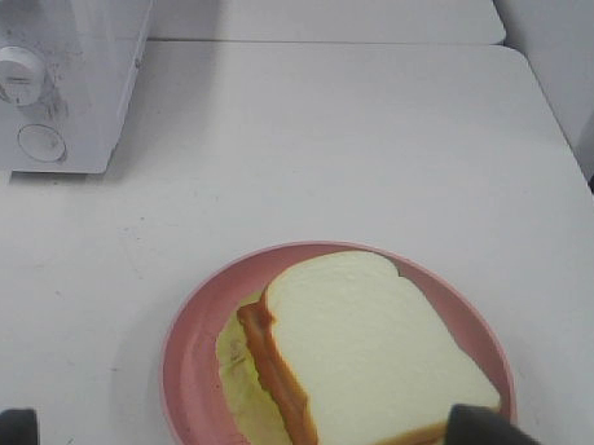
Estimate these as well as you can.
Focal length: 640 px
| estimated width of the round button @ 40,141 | 3.5 centimetres |
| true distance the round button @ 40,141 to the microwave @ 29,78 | 6.6 centimetres |
